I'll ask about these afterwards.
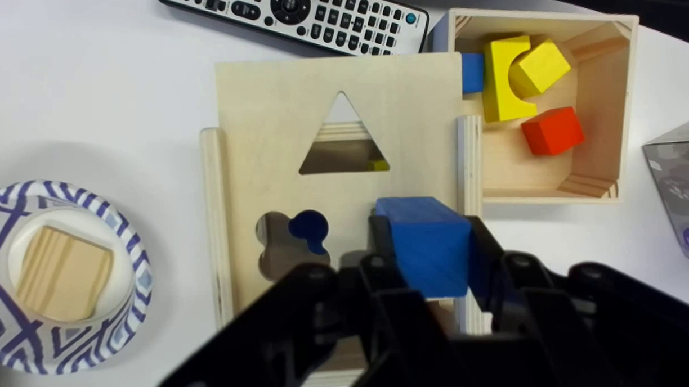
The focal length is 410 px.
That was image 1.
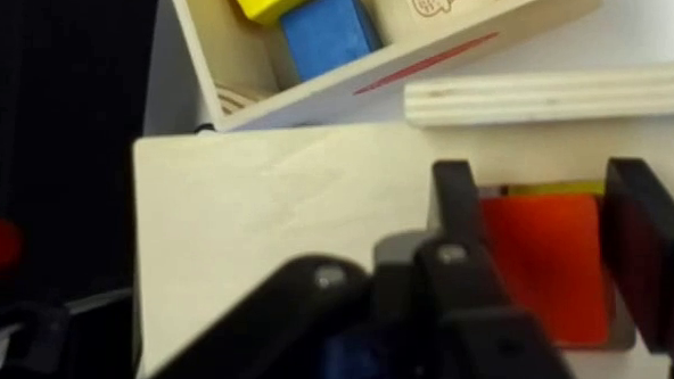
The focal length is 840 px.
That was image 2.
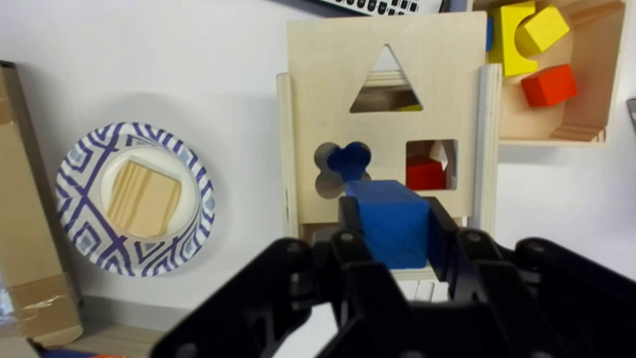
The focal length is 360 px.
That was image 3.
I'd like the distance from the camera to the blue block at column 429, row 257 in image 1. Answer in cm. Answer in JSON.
{"answer_cm": 15.2}

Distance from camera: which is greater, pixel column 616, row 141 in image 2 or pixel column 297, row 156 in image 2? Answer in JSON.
{"answer": "pixel column 297, row 156 in image 2"}

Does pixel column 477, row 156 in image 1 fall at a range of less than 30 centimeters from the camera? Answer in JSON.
{"answer": true}

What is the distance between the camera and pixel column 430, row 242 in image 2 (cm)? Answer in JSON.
{"answer_cm": 13.1}

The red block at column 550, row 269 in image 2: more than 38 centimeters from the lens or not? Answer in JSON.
{"answer": false}

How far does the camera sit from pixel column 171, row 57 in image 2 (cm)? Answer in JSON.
{"answer_cm": 34.7}

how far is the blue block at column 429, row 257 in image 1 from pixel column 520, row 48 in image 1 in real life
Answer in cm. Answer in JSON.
{"answer_cm": 22.6}

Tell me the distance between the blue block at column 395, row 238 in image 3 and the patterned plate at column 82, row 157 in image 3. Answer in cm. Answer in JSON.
{"answer_cm": 33.0}

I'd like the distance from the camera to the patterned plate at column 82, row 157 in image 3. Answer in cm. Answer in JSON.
{"answer_cm": 35.0}

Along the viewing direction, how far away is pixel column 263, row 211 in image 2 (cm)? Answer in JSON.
{"answer_cm": 19.1}

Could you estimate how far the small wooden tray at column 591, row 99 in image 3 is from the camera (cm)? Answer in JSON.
{"answer_cm": 32.4}

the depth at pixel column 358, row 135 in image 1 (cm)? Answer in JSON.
{"answer_cm": 21.8}

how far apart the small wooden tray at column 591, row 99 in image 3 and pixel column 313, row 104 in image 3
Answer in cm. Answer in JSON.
{"answer_cm": 26.1}

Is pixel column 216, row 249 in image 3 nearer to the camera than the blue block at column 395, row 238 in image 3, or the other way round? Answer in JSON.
{"answer": "blue block at column 395, row 238 in image 3"}

